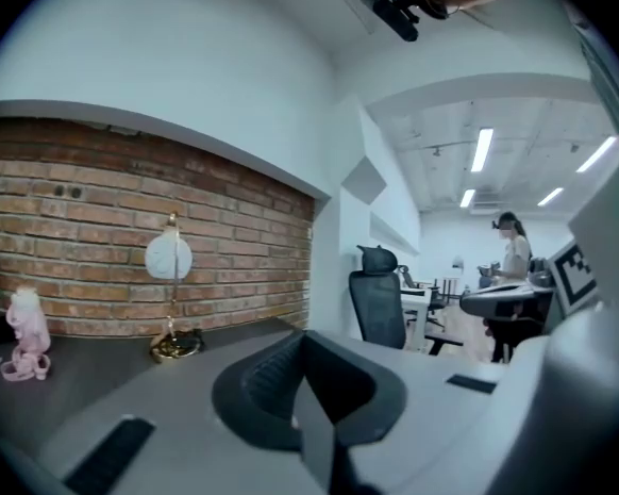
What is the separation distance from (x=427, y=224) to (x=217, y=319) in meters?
5.519

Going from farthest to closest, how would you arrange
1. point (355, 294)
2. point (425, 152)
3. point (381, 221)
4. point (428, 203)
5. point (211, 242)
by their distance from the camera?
point (428, 203) > point (425, 152) > point (381, 221) > point (355, 294) > point (211, 242)

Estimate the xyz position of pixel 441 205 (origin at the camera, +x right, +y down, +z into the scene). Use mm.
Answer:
(4006, -1276, 4006)

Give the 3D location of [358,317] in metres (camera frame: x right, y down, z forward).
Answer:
(0.230, 0.324, 0.687)

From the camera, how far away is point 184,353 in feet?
1.005

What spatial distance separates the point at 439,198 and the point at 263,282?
5330 millimetres

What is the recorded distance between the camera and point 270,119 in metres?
0.563

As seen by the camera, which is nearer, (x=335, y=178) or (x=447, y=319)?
(x=335, y=178)

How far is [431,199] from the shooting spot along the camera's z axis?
399.2 centimetres

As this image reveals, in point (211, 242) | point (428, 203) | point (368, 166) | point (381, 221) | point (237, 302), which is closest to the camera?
point (211, 242)

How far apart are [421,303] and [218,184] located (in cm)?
152.5

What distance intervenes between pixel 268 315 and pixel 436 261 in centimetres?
509.2

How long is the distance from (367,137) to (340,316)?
102.5 cm

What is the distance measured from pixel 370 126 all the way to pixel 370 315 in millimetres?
1160

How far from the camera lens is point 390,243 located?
2.368 metres

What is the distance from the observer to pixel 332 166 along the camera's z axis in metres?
0.878

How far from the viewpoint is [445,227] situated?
3922 mm

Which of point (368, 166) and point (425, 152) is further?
point (425, 152)

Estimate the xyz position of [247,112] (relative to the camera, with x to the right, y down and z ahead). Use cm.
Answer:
(-23.2, -51.6, 48.0)

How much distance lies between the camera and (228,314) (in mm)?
564

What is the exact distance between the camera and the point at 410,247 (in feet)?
9.809

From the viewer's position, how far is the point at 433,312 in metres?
2.304

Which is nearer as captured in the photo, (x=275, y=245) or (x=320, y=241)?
(x=275, y=245)
